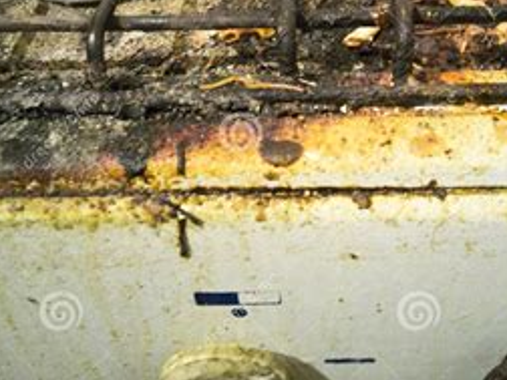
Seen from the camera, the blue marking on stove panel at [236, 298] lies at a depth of 45.0 centimetres.
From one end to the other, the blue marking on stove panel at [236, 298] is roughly 3.7 centimetres.
